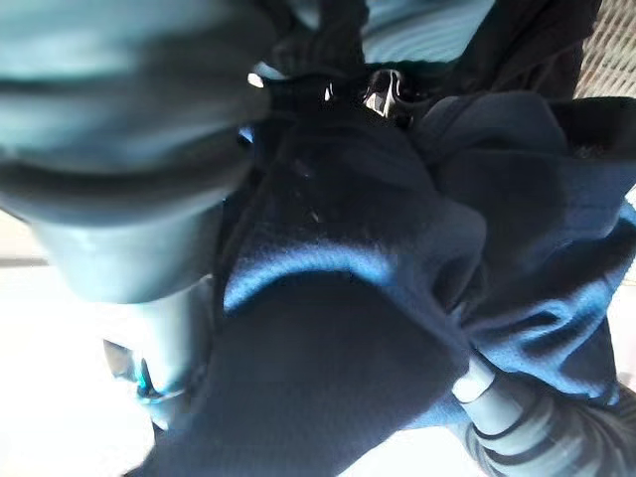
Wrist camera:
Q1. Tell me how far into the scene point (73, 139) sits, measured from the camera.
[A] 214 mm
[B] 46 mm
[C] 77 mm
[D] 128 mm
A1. [B]

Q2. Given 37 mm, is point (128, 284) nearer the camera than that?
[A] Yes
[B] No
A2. [B]

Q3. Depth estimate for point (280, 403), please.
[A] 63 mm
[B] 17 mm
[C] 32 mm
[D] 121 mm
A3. [A]

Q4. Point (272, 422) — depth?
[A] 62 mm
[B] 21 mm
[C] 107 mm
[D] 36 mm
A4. [A]

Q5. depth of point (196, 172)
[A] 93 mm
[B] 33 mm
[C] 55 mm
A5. [C]

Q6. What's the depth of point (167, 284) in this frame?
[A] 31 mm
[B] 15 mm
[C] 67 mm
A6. [C]

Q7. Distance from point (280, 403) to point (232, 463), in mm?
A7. 15 mm

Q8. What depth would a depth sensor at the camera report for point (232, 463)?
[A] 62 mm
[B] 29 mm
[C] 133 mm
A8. [A]

